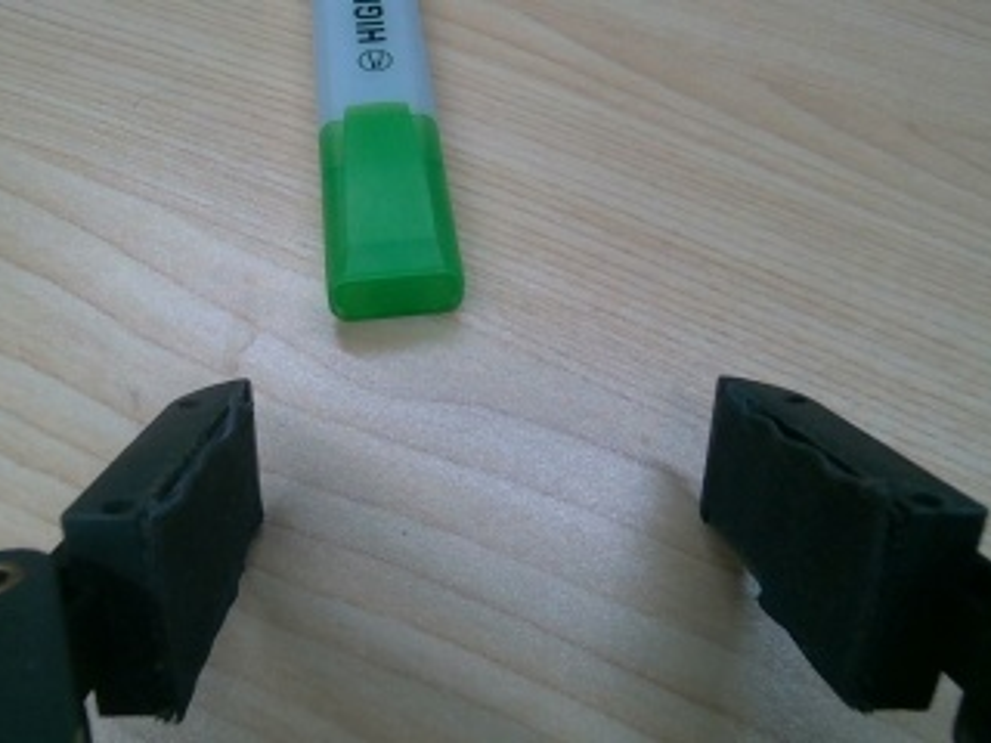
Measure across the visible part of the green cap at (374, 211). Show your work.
True size ≈ 2.2 cm
Opposite edges: (326, 216), (447, 204)
Apparent size = √((447 − 326)² + (216 − 204)²) = 122 px
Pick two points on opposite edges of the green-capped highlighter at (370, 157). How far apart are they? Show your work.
True size ≈ 2.2 cm
Opposite edges: (324, 160), (441, 154)
Apparent size = √((441 − 324)² + (160 − 154)²) = 117 px
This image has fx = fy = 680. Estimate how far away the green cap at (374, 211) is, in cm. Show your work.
Distance from the camera = focal length × true size ÷ apparent size = 680 × 2.2 ÷ 122 = 12.3 cm
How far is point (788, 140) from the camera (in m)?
0.151
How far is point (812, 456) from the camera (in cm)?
7.0
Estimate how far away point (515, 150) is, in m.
0.149
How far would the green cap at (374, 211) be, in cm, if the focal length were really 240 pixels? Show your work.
Distance from the camera = focal length × true size ÷ apparent size = 240 × 2.2 ÷ 122 = 4.3 cm
